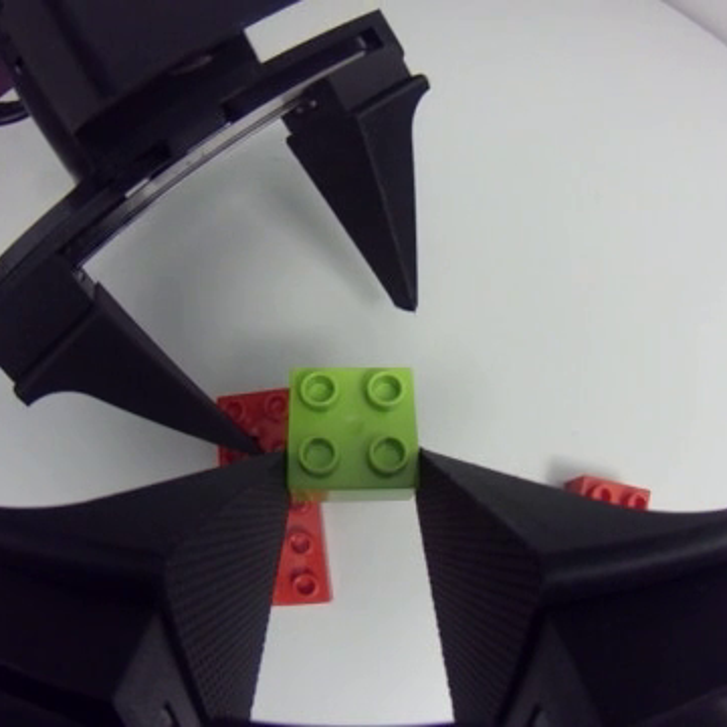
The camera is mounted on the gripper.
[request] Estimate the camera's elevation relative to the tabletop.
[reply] It's 7.1 inches up.
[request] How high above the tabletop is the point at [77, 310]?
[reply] It's 4.1 inches up.
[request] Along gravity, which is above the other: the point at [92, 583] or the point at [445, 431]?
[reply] The point at [92, 583] is higher.
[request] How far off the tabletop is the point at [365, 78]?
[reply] It's 4.0 inches up.
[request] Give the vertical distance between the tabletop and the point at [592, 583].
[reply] It's 5.2 inches up.
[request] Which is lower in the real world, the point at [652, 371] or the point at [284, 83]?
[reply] The point at [652, 371] is lower.
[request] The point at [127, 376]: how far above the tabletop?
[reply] It's 3.4 inches up.
